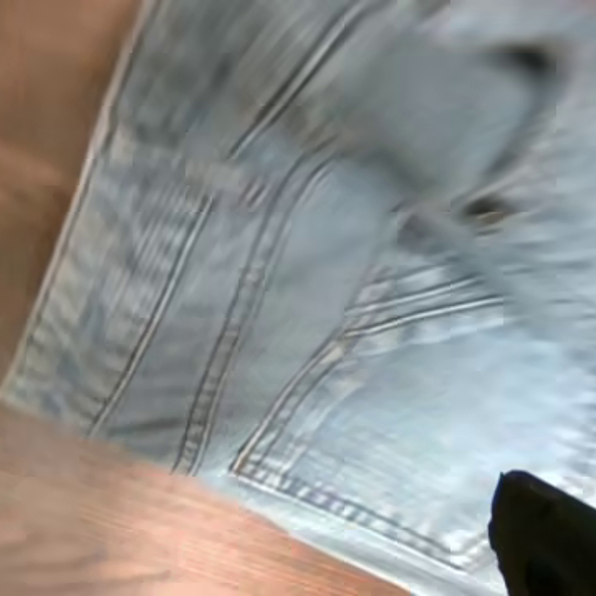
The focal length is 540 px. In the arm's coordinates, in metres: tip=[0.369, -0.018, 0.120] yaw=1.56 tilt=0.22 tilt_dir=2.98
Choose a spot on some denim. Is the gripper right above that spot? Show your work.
Denim: at (406, 283)
Where the gripper would land: (228, 305)
Error right in the picture ≈ 0.073 m
Error up in the picture ≈ 0.010 m
Picture right, in the arm's axes = (cos(yaw), sin(yaw)) = (cos(1.56), sin(1.56)) = (0.011, 1.000)
Picture up, in the arm's axes = (-sin(yaw), cos(yaw)) = (-1.000, 0.011)
Move = error right · picture right + error up · picture up = 0.073 · (0.011, 1.000) + 0.010 · (-1.000, 0.011) = (-0.009, 0.073) m
New position = tip + move = (0.369, -0.018) + (-0.009, 0.073) = (0.360, 0.055) m
Distance to move = √((-0.009)² + 0.073²) = 0.074 m
Lined up (within 0.02 m)? 0.074 ≥ 0.02, so no
